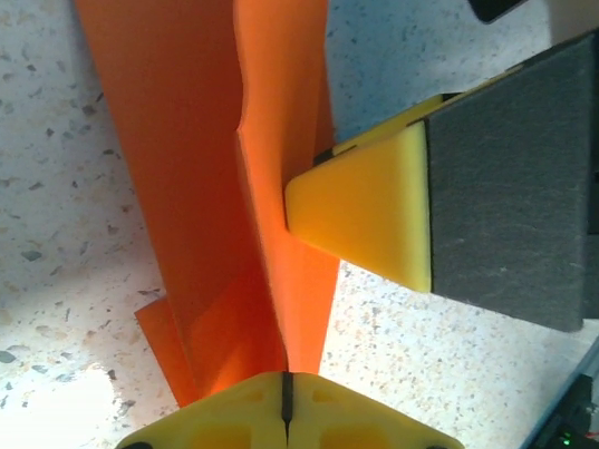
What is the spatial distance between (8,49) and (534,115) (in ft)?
0.384

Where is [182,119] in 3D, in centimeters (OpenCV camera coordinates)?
(-3.5, -3.1, 12.8)

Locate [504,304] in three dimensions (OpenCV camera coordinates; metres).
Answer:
(0.043, 0.017, 0.092)

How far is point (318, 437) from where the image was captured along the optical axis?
0.064 metres

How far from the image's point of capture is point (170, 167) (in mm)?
127

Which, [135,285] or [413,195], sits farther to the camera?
[135,285]

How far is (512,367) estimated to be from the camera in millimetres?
328

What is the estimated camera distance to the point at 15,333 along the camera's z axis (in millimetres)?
107

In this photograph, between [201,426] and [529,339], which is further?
[529,339]

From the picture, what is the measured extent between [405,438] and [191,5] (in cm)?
12.5

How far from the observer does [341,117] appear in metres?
0.179

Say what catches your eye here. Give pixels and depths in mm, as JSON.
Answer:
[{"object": "orange paper", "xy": [204, 138], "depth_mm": 133}]

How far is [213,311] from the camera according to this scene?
0.137m

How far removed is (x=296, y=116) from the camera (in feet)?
0.398

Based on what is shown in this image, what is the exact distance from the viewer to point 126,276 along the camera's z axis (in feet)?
0.410

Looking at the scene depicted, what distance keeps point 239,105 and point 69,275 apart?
72 mm

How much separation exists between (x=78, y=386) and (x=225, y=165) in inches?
3.07
